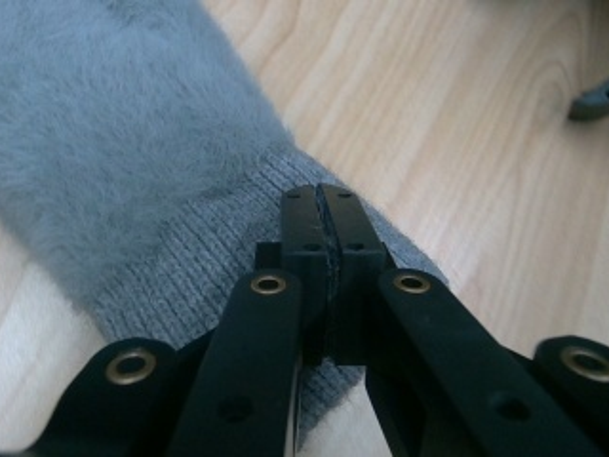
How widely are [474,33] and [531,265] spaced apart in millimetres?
113

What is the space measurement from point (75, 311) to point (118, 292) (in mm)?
17

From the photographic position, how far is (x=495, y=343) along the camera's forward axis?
2.45 inches

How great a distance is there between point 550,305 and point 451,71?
105 millimetres

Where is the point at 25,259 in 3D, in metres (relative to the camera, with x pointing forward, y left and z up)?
(0.112, 0.079, -0.009)

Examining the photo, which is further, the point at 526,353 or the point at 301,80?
the point at 301,80

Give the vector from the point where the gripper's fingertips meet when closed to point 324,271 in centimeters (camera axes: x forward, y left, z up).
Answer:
(-2.9, 0.1, -0.2)

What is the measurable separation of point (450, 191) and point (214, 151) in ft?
0.292

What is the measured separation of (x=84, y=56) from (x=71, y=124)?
0.090 feet

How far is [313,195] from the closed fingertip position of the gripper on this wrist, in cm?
1.7

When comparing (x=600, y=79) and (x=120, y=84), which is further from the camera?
(x=600, y=79)

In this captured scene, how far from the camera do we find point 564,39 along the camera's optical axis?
0.205 metres

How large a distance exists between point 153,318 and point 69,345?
1.38 inches

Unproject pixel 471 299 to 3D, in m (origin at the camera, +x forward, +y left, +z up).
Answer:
(0.144, -0.057, -0.024)

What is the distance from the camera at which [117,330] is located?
3.87 inches

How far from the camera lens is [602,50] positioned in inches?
8.13

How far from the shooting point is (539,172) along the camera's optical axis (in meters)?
0.171

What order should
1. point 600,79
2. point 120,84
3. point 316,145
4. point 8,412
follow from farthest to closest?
point 600,79, point 316,145, point 120,84, point 8,412

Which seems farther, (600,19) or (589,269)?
(600,19)

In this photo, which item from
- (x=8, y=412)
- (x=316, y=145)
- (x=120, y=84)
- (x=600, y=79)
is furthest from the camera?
(x=600, y=79)

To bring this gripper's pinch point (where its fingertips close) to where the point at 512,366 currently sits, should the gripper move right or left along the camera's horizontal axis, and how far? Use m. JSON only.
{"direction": "right", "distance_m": 0.023}

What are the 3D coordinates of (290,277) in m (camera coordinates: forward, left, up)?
(0.080, 0.003, -0.009)

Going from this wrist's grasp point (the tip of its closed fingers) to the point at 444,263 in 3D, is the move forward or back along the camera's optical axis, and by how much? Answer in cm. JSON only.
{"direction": "forward", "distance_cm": 3.4}

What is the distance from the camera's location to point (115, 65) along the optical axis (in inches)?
5.21

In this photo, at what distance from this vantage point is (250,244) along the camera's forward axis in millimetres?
117

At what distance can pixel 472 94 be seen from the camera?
0.591ft

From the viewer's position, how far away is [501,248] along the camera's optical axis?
0.154 meters
